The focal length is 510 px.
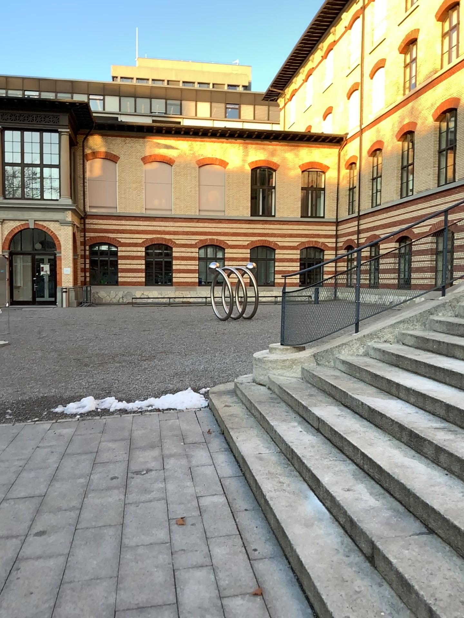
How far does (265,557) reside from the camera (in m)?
2.91

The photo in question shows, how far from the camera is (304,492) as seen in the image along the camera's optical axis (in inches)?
135

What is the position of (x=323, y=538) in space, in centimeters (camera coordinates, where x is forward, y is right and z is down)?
(283, 51, 130)

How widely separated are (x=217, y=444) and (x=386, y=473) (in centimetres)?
191

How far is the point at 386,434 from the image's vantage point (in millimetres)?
3654

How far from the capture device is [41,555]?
118 inches

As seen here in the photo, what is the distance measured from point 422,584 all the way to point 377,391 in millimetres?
2384

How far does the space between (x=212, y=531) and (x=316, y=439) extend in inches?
45.8

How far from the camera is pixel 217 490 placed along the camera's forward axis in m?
3.80

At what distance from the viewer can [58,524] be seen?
11.0 feet

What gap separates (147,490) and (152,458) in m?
0.50

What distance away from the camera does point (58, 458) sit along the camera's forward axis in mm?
4332

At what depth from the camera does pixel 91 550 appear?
3053 millimetres

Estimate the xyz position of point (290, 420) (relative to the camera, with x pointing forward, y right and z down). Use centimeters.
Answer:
(458, 53, 105)

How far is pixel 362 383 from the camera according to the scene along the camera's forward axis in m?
4.79

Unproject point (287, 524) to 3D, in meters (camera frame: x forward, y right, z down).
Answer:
(3.04, 0.34, 1.32)
